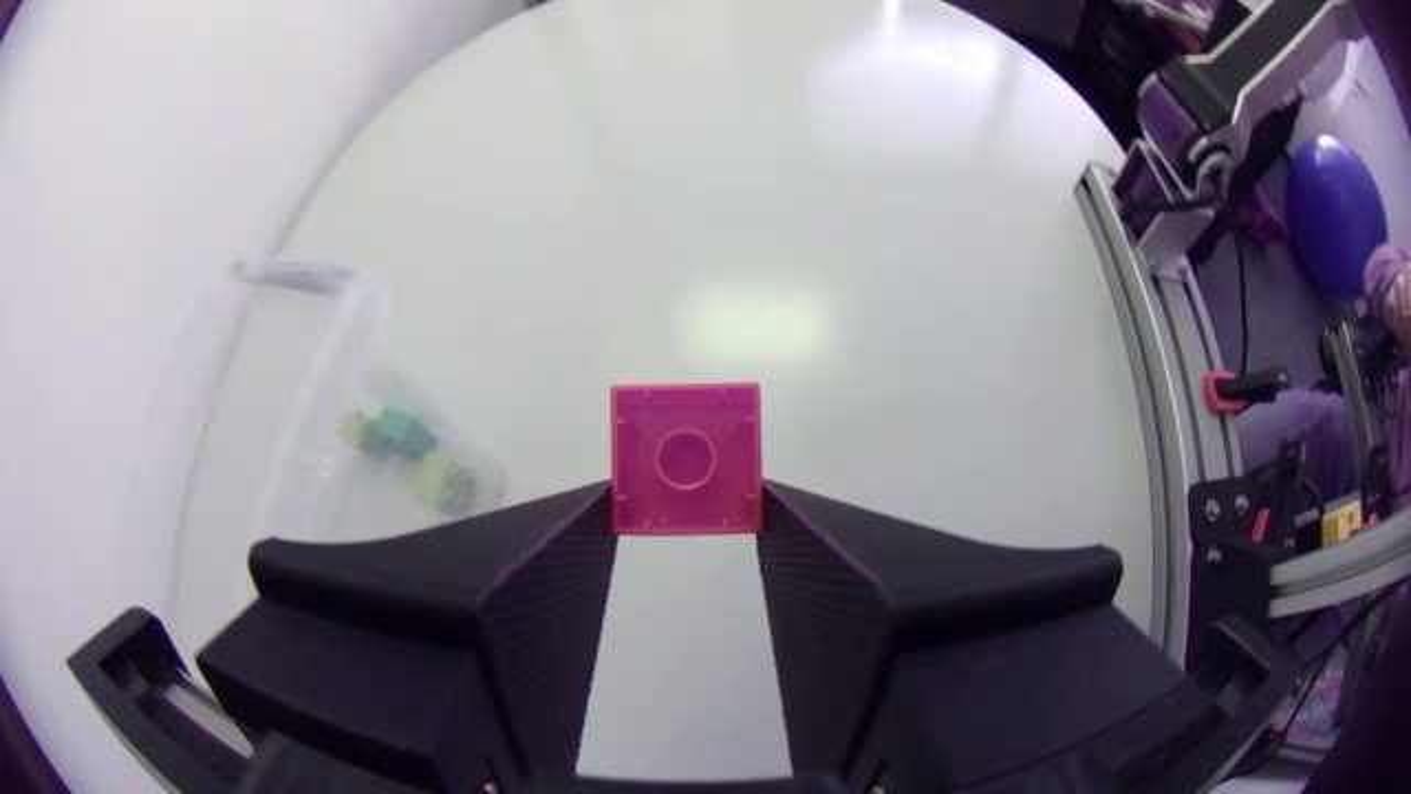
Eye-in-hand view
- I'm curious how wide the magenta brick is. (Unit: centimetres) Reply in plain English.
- For the magenta brick, the width is 3.3 cm.
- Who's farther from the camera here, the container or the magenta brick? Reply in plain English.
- Checking the container against the magenta brick, the farther from the camera turns out to be the container.
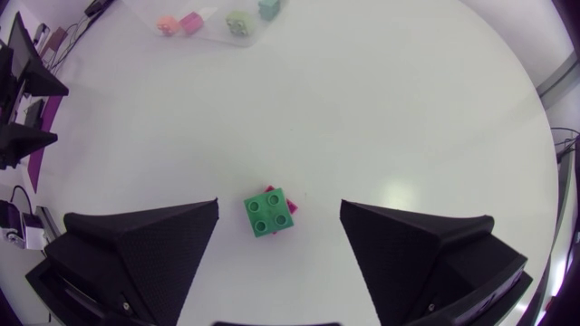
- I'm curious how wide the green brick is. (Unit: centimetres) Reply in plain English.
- For the green brick, the width is 3.2 cm.
